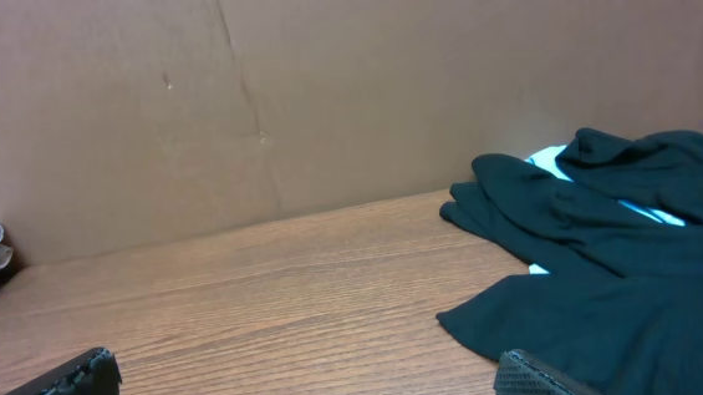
Input: How far must the end effector move forward until its tips are level with the black fabric @ [606, 317]?
Output: 17.8 cm
Input: sideways move needed to align with the black fabric @ [606, 317]?
Output: 22.9 cm right
